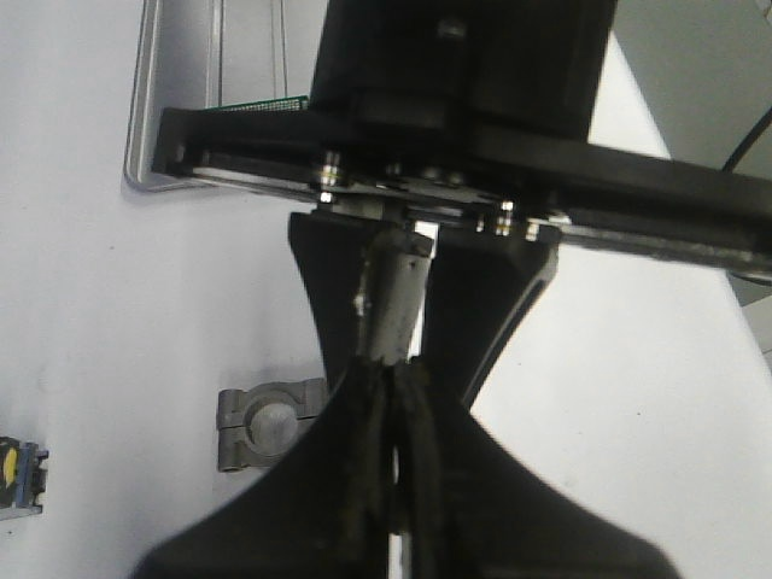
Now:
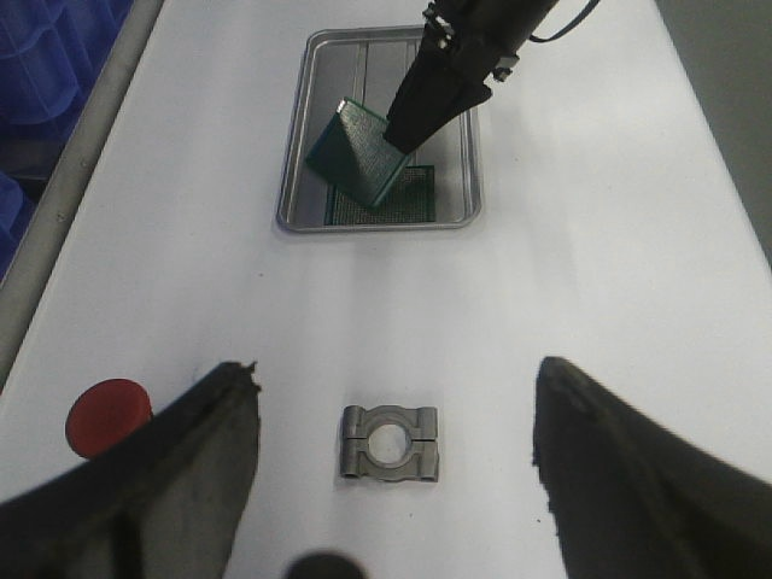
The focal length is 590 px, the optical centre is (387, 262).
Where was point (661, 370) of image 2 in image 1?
[565, 303]
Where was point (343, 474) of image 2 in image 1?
[221, 469]
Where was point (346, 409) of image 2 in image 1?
[221, 394]
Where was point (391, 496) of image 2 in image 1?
hidden
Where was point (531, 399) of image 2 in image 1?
hidden
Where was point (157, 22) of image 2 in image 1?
out of view
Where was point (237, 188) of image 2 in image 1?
[75, 146]
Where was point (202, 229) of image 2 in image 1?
[36, 200]
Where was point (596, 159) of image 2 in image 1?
hidden
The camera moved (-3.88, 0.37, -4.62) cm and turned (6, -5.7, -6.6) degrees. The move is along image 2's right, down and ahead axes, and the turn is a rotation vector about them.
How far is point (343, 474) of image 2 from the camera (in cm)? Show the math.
Same point in image 1: (221, 469)
Lens distortion: small
Without the rotation = (221, 469) rotated by (-6, 5.7, 6.6) degrees = (251, 517)
Disparity in x = 251 - 343 = -92 px
Pixels from centre = 251 - 387 = -136 px
Depth = (focal length · move right - pixels from centre · move ahead) / disparity = (590 · (-3.88) - (-136) · (-4.62)) / (-92) = (-2289.2 - 628.32) / (-92) = -2917.52 / (-92) = 31.7 cm
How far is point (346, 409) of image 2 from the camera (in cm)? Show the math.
Same point in image 1: (221, 394)
Lens distortion: small
Without the rotation = (221, 394) rotated by (-6, 5.7, 6.6) degrees = (262, 440)
Disparity in x = 262 - 346 = -84 px
Pixels from centre = 262 - 387 = -125 px
Depth = (focal length · move right - pixels from centre · move ahead) / disparity = (590 · (-3.88) - (-125) · (-4.62)) / (-84) = (-2289.2 - 577.5) / (-84) = -2866.7 / (-84) = 34.1 cm
